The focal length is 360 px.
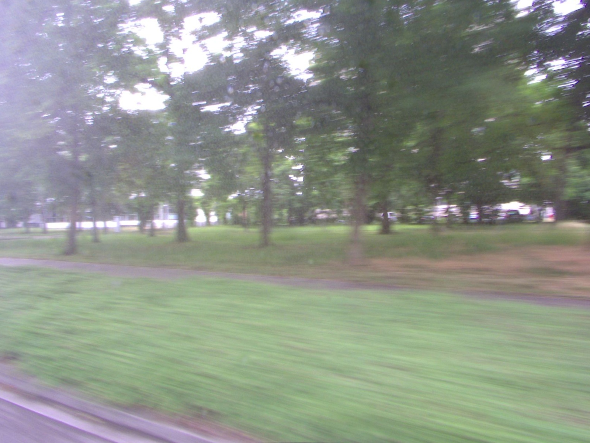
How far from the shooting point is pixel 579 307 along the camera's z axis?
210 inches

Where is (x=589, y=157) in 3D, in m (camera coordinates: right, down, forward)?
(16.32, -3.38, 19.94)

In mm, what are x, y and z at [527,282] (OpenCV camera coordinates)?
(4415, 1110, 6824)

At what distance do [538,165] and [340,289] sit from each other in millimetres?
25413

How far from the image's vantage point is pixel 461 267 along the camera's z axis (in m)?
8.11

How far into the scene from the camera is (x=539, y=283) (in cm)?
672

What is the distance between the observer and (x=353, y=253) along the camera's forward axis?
30.6ft

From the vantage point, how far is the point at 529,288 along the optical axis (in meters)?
6.44

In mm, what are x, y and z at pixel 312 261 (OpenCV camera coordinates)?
(478, 1077, 10100)

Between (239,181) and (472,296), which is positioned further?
(239,181)

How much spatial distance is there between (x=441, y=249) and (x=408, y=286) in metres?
4.52

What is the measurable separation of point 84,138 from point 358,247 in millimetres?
13564

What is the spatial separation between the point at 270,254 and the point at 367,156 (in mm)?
4952

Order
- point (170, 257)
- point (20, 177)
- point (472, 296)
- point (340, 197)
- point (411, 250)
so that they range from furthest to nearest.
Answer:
point (340, 197), point (20, 177), point (170, 257), point (411, 250), point (472, 296)

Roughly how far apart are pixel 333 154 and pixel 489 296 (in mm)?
8364

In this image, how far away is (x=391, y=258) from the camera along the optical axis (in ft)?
30.8

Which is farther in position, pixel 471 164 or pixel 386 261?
pixel 471 164

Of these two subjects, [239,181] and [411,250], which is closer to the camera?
[239,181]

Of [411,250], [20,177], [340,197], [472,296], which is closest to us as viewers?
[472,296]

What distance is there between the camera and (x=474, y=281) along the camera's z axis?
280 inches

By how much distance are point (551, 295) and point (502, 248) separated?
510 cm

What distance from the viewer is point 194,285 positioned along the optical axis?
16.5 ft

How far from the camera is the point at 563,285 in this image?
659 cm
